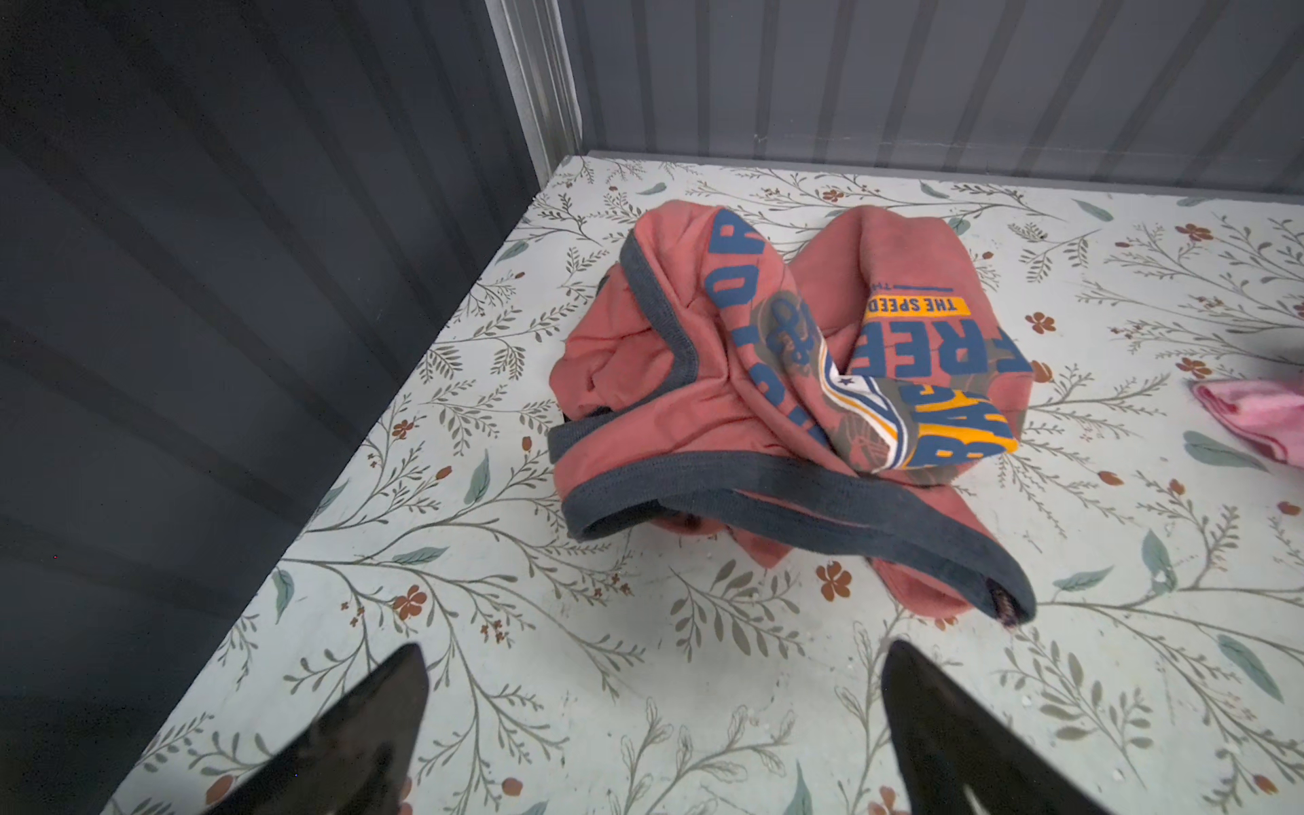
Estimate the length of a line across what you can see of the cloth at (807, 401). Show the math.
Physical size ≈ 22.7 cm
Edges: (551, 376), (1021, 423)
Size in pixels = √((1021 - 551)² + (423 - 376)²) = 472 px
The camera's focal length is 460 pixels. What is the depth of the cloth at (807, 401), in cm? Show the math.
Depth = focal length · physical size / size in pixels = 460 · 22.7 / 472 = 22.1 cm
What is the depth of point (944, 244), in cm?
25.7
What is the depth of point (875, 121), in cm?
40.2
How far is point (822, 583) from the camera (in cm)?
21.6
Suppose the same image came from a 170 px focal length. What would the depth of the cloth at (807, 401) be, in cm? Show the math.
Depth = focal length · physical size / size in pixels = 170 · 22.7 / 472 = 8.2 cm
